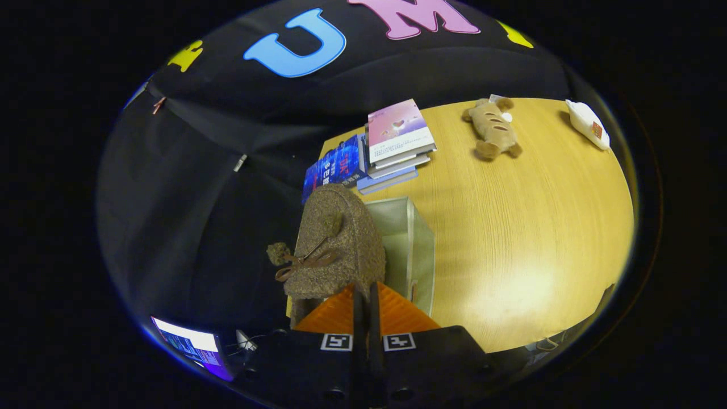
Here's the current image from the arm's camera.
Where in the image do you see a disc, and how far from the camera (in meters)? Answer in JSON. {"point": null, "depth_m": null}
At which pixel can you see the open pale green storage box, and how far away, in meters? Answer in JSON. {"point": [417, 244], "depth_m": 0.239}
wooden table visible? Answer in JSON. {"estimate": true}
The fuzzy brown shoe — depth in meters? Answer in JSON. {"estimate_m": 0.153}
